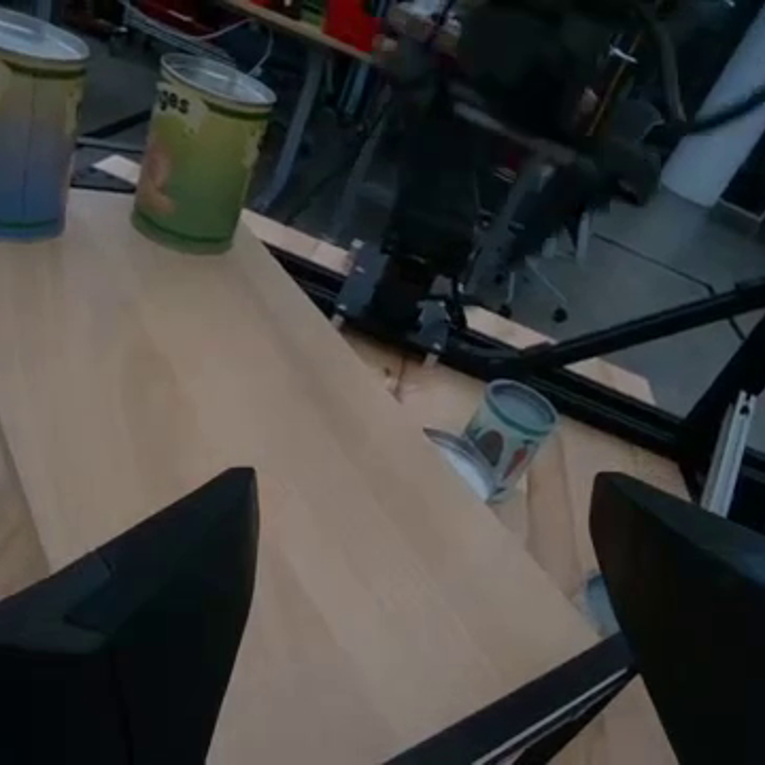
Moving forward 44 cm along where it's aimed, does the hand stay short of the can at pixel x=11, y=62?
no
Could you tell me how far to the left or right the can at pixel x=11, y=62 is from the fingers in centimetres? Just the number. Count right as positive.
-17.7
